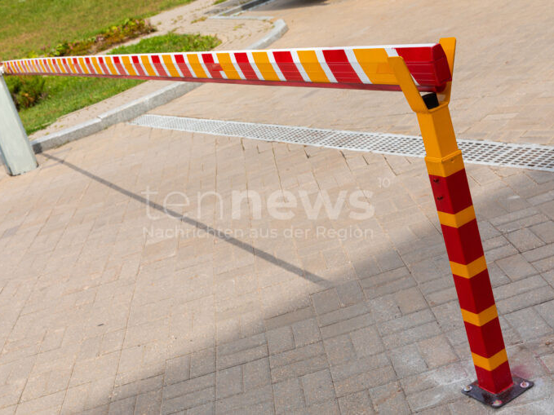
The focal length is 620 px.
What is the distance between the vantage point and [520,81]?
6483mm

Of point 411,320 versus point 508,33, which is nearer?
point 411,320

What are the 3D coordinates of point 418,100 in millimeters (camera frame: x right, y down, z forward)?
(489, -371, 2154)

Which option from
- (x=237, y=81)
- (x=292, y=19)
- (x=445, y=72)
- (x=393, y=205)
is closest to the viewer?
(x=445, y=72)

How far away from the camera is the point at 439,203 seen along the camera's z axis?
237cm

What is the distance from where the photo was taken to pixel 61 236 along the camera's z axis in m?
5.90

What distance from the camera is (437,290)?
351 centimetres

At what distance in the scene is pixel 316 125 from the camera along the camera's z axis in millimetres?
6975

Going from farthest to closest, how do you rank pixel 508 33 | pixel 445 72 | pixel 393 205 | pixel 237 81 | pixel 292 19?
pixel 292 19
pixel 508 33
pixel 393 205
pixel 237 81
pixel 445 72

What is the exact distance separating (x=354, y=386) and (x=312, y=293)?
3.14 feet

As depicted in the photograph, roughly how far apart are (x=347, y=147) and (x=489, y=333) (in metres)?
3.68

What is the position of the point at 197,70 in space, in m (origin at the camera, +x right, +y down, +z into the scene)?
(-0.52, -0.89, 4.00)

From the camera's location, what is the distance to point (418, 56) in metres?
2.10

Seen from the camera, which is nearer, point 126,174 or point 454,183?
point 454,183

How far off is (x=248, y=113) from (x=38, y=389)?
5.23 m

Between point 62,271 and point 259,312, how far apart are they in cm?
214

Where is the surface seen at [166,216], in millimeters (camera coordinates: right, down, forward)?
(-1019, 82, 5661)

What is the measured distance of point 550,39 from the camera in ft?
25.1

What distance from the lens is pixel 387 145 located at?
5.80m

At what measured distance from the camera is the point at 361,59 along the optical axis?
2382 mm

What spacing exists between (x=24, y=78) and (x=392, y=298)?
11.2 m

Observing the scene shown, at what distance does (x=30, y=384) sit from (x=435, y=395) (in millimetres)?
2414

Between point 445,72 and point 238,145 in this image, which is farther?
point 238,145
